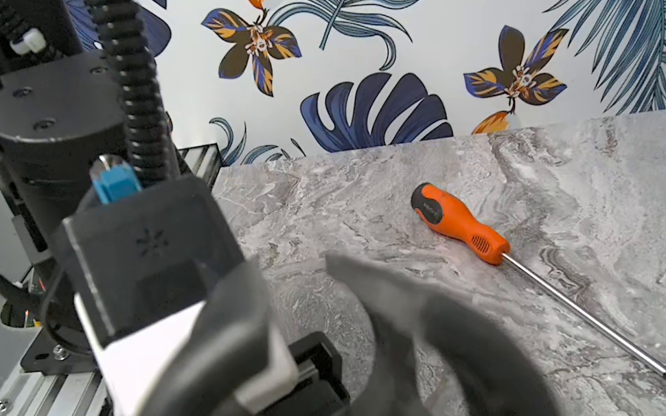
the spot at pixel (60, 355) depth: 13.2 in
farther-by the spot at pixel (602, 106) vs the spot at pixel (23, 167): 20.7 in
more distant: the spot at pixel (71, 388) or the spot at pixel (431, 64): the spot at pixel (431, 64)
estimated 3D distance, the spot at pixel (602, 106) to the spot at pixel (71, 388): 28.6 in
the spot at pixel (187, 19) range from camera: 24.5 in
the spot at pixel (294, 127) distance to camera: 27.1 in
